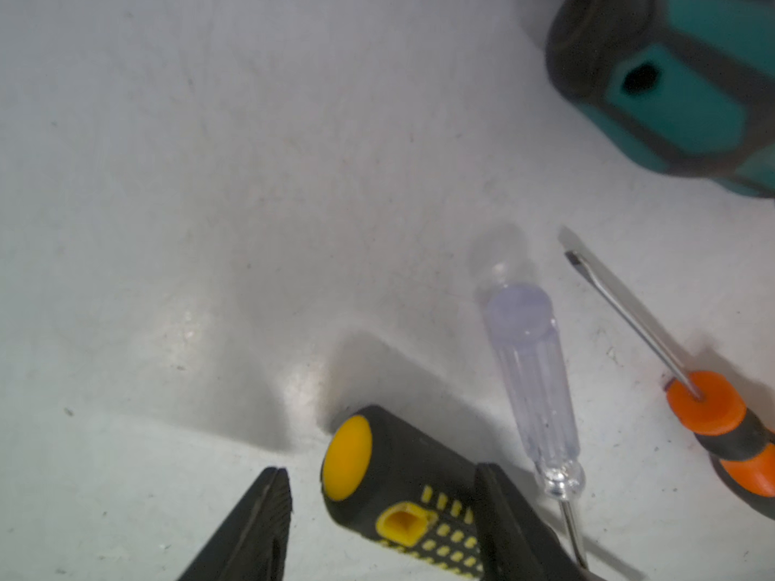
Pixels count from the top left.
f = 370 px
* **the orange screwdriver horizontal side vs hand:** right
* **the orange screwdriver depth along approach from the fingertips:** 17 millimetres
